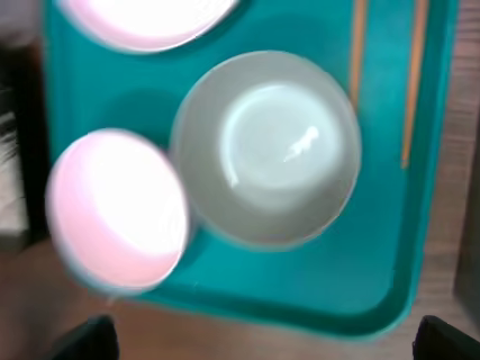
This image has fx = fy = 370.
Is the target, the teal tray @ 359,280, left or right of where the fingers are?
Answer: right
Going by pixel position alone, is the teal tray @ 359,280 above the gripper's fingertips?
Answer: yes
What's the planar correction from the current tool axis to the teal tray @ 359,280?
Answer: right: 70 mm, down: 95 mm
